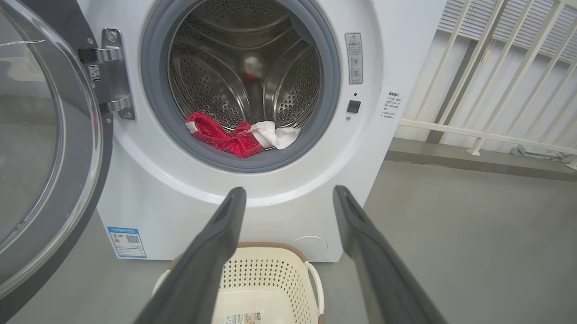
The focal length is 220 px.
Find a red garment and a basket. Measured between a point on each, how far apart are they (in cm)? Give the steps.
Red garment: pixel (239, 143), depth ≈ 48.9 cm
Basket: pixel (265, 296), depth ≈ 54.5 cm
Offset across the image ≈ 37.6 cm
Depth offset = 54.5 − 48.9 = 5.6 cm
Distance = √(offset across the image² + depth offset²) = √(37.6² + 5.6²) = 38.0 cm
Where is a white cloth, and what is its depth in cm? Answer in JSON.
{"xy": [277, 137], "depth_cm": 48.8}
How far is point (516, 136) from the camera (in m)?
1.575
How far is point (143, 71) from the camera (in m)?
0.343
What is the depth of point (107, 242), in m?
0.596
